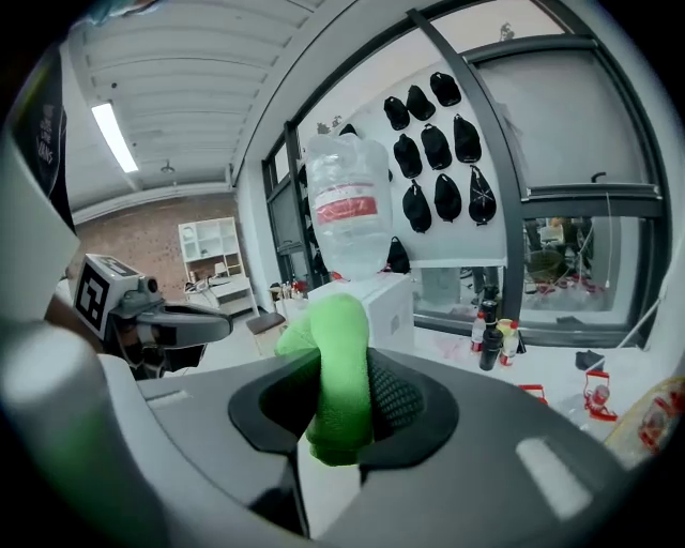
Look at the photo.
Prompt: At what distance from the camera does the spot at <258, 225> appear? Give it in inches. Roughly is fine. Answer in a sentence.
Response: I'd say 87 in.

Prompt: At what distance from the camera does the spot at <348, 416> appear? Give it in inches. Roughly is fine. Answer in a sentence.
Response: I'd say 3 in.

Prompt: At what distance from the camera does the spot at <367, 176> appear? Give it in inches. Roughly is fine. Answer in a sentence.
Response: I'd say 17 in.

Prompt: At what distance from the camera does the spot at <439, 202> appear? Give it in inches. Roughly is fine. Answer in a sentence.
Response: I'd say 29 in.

